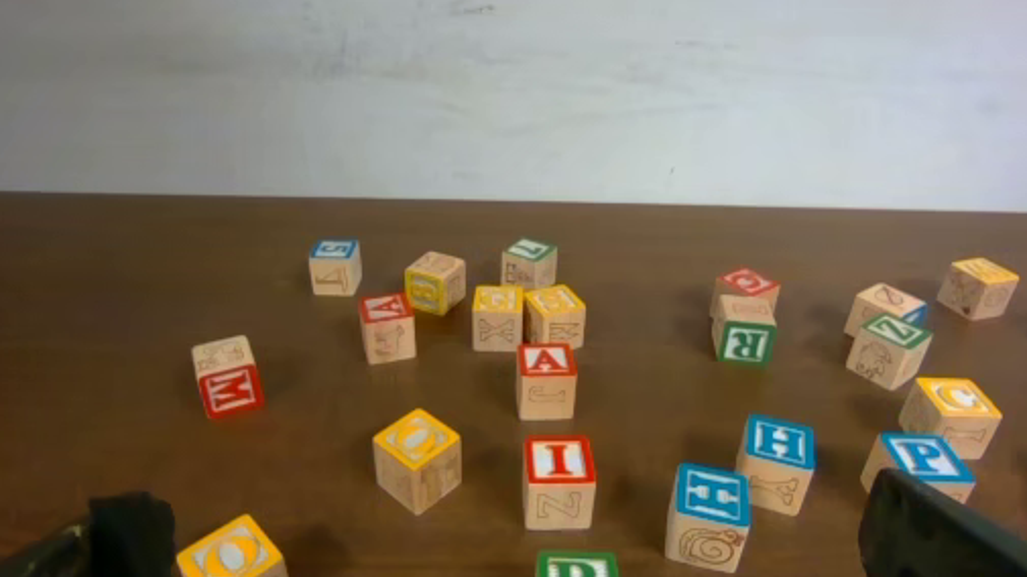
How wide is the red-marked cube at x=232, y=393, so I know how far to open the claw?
about 3.0 centimetres
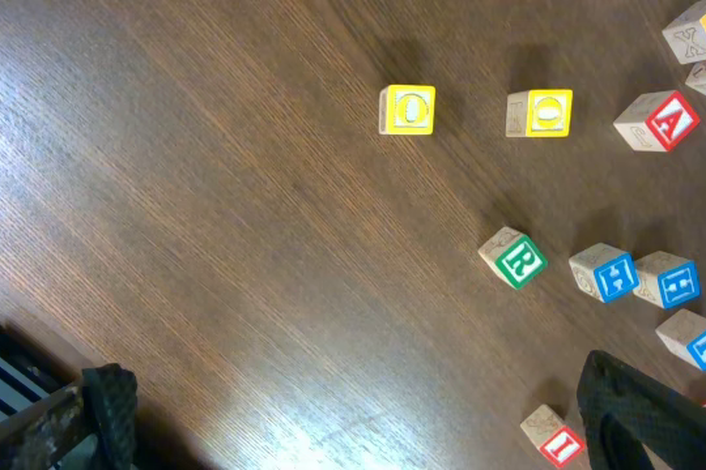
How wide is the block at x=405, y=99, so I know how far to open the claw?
about 3.5 centimetres
